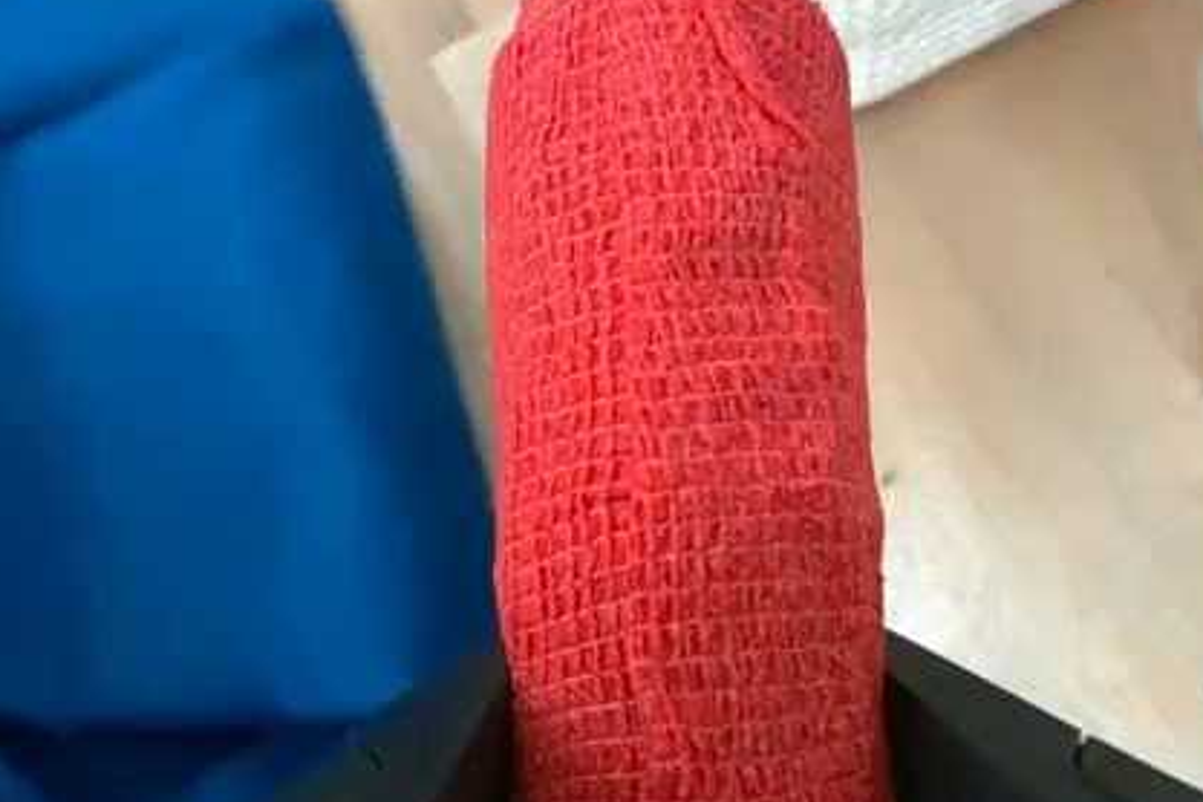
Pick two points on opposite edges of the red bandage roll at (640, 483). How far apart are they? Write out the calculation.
Real size ≈ 3.5 cm
Edge pixels: (498, 490), (872, 472)
Size in the image = √((872 − 498)² + (490 − 472)²) = 374 px
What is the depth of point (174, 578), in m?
0.138
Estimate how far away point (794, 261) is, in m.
0.085
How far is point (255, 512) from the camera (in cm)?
13.8
